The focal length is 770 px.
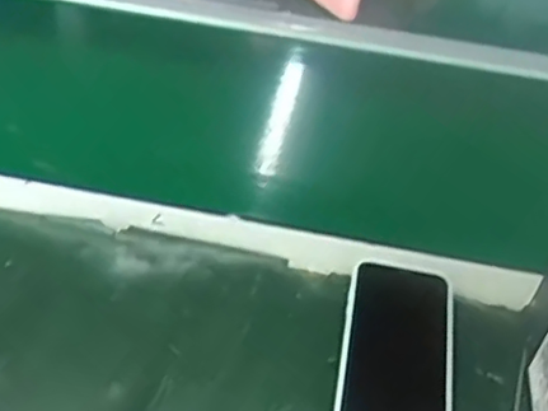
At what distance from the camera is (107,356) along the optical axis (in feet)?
1.67

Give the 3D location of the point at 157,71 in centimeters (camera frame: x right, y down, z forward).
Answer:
(-14.9, -16.9, 96.7)

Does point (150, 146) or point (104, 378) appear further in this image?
point (150, 146)

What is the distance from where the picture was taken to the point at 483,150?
1.01m

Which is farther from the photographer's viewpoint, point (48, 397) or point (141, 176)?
point (141, 176)

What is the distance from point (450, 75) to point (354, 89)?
0.14 m

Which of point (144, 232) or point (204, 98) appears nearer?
point (144, 232)

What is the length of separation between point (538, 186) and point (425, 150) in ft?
0.52

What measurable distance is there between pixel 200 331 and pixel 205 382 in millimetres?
37

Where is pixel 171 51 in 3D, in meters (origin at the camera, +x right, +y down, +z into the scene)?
(-0.126, -0.188, 0.931)

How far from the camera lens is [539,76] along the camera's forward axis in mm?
842

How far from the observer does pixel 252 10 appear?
87.4 centimetres

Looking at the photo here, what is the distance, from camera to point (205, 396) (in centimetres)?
49.8

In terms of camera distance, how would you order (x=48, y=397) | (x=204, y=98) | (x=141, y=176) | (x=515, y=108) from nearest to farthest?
1. (x=48, y=397)
2. (x=515, y=108)
3. (x=204, y=98)
4. (x=141, y=176)

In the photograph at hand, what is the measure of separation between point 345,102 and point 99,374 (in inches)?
23.94

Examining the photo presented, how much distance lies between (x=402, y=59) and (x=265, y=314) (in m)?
0.44

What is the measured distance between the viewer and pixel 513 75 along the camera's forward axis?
85.0 cm

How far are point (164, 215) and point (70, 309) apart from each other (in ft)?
0.39

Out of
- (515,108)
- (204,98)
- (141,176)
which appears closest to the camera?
(515,108)

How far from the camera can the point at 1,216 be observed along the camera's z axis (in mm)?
577

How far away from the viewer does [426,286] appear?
0.57 meters

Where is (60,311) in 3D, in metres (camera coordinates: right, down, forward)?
(-0.147, 0.073, 0.529)

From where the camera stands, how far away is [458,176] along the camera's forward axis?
1091 millimetres
